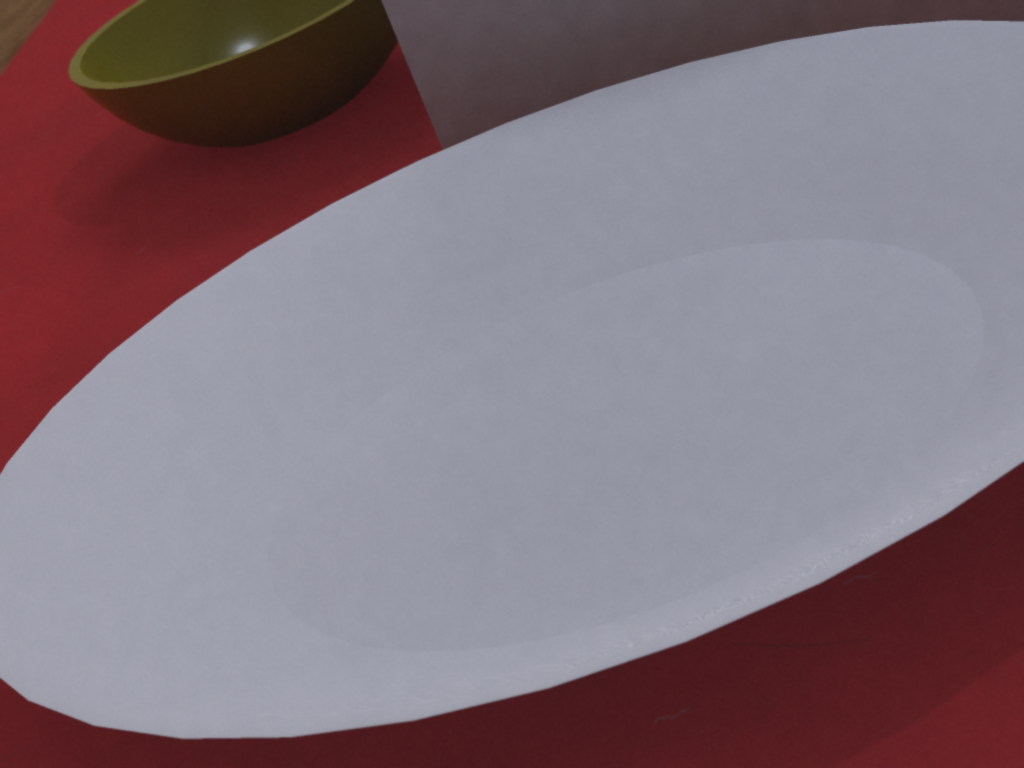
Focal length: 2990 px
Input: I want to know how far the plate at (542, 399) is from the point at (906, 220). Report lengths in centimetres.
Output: 7.2 centimeters
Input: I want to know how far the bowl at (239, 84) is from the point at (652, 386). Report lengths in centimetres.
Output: 20.8 centimeters
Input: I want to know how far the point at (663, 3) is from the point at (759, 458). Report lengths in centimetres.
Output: 16.4 centimeters
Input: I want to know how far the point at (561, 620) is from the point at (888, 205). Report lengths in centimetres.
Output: 12.2 centimeters
